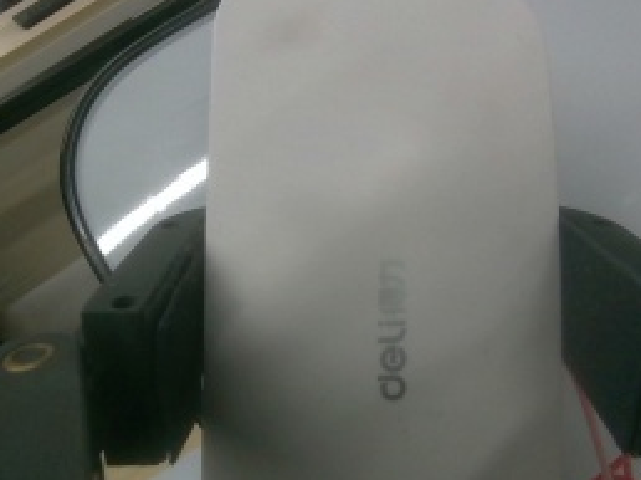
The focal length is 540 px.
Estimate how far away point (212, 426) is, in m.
0.085
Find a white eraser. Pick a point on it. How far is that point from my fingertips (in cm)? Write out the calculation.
Where the fingertips would meet: pixel (377, 242), depth ≈ 11.2 cm
White eraser: pixel (383, 354), depth ≈ 8.7 cm
Forward = object depth - fingertip depth = 8.7 - 11.2 = -2.5 cm
Right of the fingertips ≈ -0.1 cm
Down from the fingertips ≈ 1.7 cm
Total distance = sqrt(forward^2 + right^2 + down^2) = sqrt((-2.5)^2 + (-0.1)^2 + 1.7^2) = 3.0 cm
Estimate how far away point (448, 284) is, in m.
0.089
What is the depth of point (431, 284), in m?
0.089
